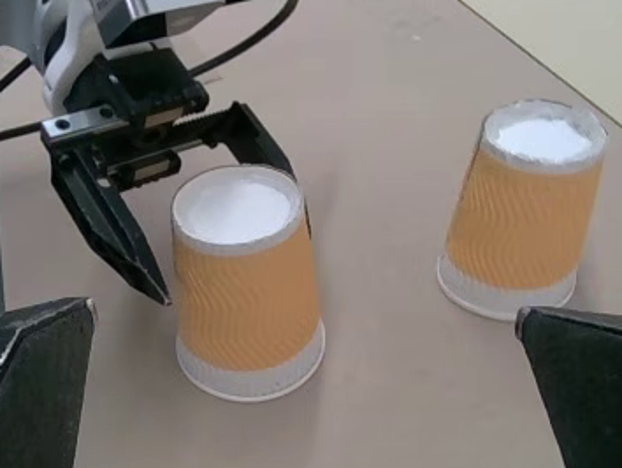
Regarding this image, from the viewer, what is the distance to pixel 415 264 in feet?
1.230

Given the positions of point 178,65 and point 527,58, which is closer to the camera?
point 178,65

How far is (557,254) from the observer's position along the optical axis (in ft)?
1.066

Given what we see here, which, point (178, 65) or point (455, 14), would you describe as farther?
point (455, 14)

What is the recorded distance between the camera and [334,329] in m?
0.340

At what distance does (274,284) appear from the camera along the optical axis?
10.87 inches

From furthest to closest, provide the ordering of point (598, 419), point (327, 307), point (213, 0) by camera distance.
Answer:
point (327, 307)
point (213, 0)
point (598, 419)

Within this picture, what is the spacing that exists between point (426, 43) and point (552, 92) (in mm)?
113

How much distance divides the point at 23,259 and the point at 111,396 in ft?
0.345

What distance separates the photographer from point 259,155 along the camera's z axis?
0.334m

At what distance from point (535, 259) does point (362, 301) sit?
0.084 metres

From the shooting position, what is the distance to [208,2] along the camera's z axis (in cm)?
26.6

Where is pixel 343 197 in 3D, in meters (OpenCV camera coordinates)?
(0.018, -0.022, 0.416)

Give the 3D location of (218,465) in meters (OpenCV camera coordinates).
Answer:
(-0.038, 0.095, 0.281)

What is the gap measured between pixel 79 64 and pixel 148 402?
14.8 cm

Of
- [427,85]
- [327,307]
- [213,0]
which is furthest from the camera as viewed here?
[427,85]

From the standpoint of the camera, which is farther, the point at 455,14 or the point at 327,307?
the point at 455,14

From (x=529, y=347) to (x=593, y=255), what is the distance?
30.4 centimetres

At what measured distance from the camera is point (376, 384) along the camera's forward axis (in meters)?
0.315

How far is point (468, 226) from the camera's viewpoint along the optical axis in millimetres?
335

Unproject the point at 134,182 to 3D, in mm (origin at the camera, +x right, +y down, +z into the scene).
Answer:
(-81, -24, 316)

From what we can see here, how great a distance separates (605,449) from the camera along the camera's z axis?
0.083 metres

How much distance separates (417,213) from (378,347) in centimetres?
10.2
